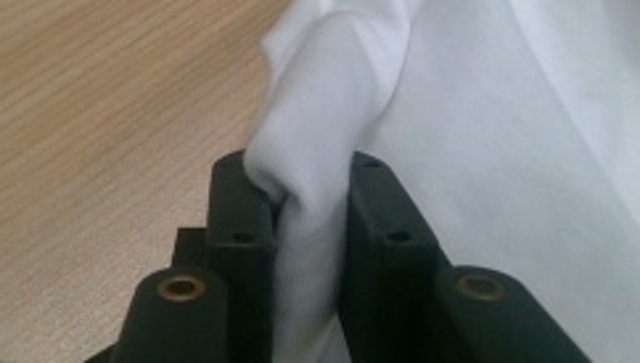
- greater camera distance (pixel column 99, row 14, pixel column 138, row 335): pixel column 99, row 14
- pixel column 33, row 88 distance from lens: 13.4 cm
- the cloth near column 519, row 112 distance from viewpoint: 15.3 cm
